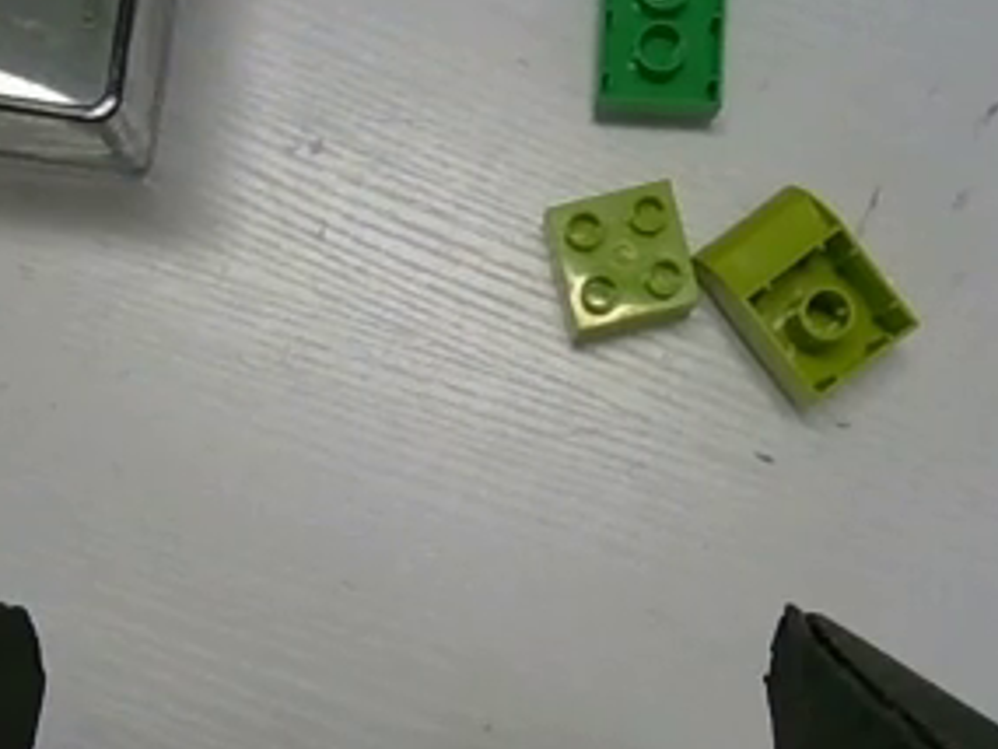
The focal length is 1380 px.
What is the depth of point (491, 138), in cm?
35.3
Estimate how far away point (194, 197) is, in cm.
35.3
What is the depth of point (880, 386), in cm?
34.8
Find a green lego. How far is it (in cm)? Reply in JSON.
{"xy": [803, 295], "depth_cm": 33.5}
